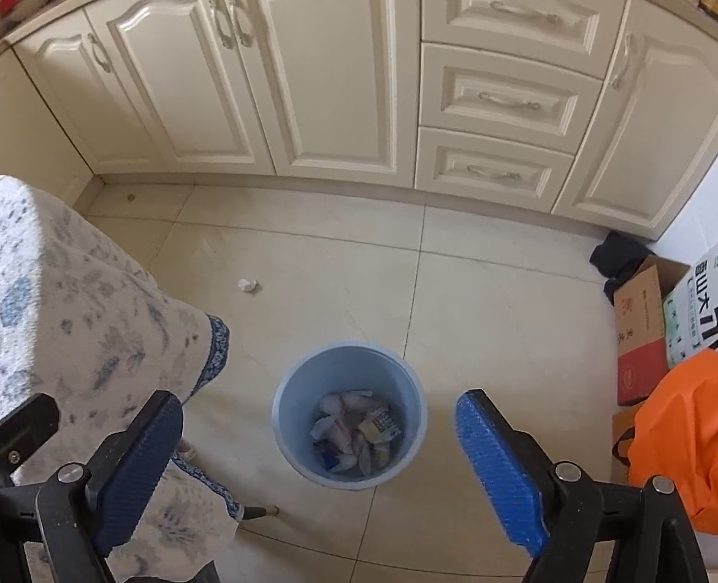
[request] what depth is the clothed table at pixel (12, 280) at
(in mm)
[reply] 181 mm.
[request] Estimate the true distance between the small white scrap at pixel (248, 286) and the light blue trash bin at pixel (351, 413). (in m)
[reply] 0.434 m.
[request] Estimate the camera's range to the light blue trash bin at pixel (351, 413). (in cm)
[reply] 75.4 cm.
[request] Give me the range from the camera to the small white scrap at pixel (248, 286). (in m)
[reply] 0.963 m.
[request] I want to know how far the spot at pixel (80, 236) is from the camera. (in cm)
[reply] 31.0 cm.
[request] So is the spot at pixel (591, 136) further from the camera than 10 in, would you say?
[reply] Yes.
